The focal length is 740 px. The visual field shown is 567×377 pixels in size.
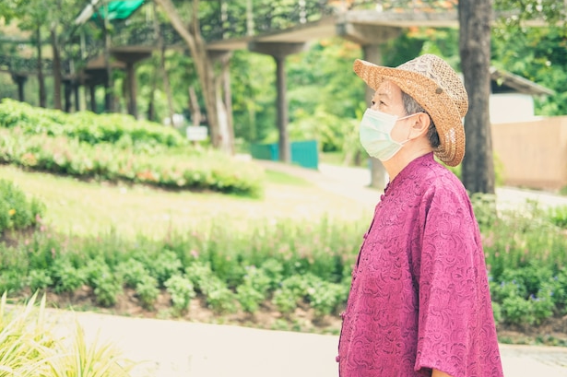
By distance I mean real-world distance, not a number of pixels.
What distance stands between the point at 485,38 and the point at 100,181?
6996 mm

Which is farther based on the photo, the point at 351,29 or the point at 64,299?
the point at 351,29

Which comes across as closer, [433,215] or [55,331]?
[433,215]

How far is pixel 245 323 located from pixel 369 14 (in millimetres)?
12919

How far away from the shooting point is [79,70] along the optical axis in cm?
3348

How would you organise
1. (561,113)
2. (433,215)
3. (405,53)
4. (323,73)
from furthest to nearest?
(323,73) → (405,53) → (561,113) → (433,215)

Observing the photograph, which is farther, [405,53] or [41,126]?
[405,53]

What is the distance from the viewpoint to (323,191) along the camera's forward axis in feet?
62.2

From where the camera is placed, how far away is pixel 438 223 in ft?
8.28

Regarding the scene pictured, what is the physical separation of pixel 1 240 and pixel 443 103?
6817mm

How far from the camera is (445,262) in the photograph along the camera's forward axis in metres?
2.49

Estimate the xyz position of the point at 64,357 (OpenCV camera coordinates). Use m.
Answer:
(-1.24, 0.95, 4.20)

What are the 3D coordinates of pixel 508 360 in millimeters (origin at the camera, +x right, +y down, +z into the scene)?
(1783, 1367, 5898)

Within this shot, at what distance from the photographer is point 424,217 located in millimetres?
2585

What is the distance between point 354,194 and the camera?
63.8 feet

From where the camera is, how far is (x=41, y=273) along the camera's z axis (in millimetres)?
7269

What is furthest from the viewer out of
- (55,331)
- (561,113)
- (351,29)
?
(561,113)

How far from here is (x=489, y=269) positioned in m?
7.82

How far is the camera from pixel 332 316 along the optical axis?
7.65 m

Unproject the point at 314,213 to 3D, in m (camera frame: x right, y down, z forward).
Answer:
(0.59, 0.47, 14.02)

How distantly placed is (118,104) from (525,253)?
99.1ft

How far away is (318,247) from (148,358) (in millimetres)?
3156

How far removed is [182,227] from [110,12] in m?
23.1
